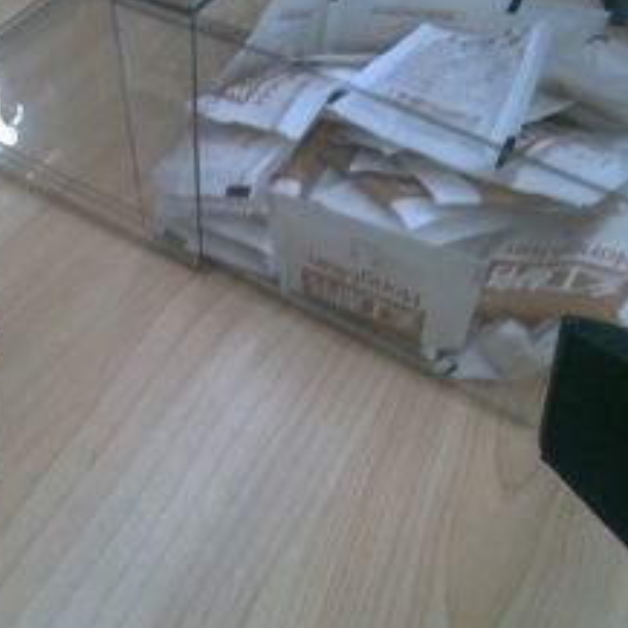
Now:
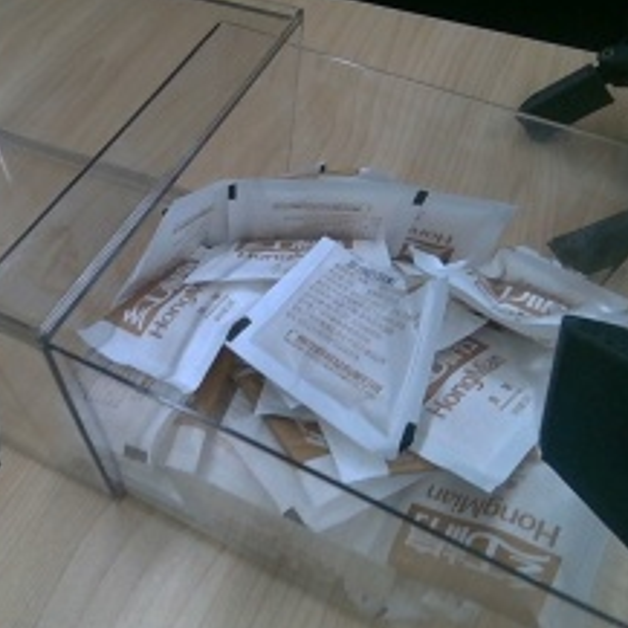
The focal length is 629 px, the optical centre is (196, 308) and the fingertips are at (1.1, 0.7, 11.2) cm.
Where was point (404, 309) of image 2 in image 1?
[506, 55]
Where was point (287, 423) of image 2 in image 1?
[380, 179]
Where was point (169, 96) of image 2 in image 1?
out of view
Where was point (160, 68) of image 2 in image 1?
out of view
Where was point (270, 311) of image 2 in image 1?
[371, 79]
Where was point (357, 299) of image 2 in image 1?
[457, 61]
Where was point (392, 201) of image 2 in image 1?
[487, 7]
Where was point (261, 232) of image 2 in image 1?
[355, 45]
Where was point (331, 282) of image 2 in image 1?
[431, 53]
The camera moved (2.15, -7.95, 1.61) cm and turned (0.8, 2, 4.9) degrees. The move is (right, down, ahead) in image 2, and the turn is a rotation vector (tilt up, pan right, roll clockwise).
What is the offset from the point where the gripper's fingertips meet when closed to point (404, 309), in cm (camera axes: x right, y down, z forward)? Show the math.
Match in image 1: (506, 55)
Lens distortion: small
With the camera's turn undone = (506, 55) rotated by (-0.8, -2, -4.9) degrees = (456, 45)
Parallax in y = 45 − 309 = -264 px
Pixels from centre = 45 − 308 = -263 px
Depth = (focal length × move down − pixels from centre × move ahead) ÷ parallax = (629 × (-7.95) − (-263) × 1.61) ÷ (-264) = (-5000.55 − (-423.43)) ÷ (-264) = -4577.12 ÷ (-264) = 17.3 cm
Right of the camera = (x − centre x) × depth ÷ focal length = (404 − 196) × 17.3 ÷ 629 = 5.7 cm
Down from the camera = (y − centre y) × depth ÷ focal length = (309 − 308) × 17.3 ÷ 629 = 0.0 cm
From the fingertips = (right, down, depth) − fingertips = (5.7, 0.0, 17.3) − (1.1, 0.7, 11.2) = (4.6, -0.7, 6.1) cm
Would closing now pinch that exact spot? no
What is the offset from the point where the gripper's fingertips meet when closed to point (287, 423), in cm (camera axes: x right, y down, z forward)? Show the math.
Match in image 1: (380, 179)
Lens distortion: small
With the camera's turn undone = (380, 179) rotated by (-0.8, -2, -4.9) degrees = (345, 175)
Parallax in y = 175 − 423 = -248 px
Pixels from centre = 175 − 308 = -133 px
Depth = (focal length × move down − pixels from centre × move ahead) ÷ parallax = (629 × (-7.95) − (-133) × 1.61) ÷ (-248) = (-5000.55 − (-214.13)) ÷ (-248) = -4786.42 ÷ (-248) = 19.3 cm
Right of the camera = (x − centre x) × depth ÷ focal length = (287 − 196) × 19.3 ÷ 629 = 2.8 cm
Down from the camera = (y − centre y) × depth ÷ focal length = (423 − 308) × 19.3 ÷ 629 = 3.5 cm
From the fingertips = (right, down, depth) − fingertips = (2.8, 3.5, 19.3) − (1.1, 0.7, 11.2) = (1.7, 2.8, 8.1) cm
Would closing now pinch that exact spot? no
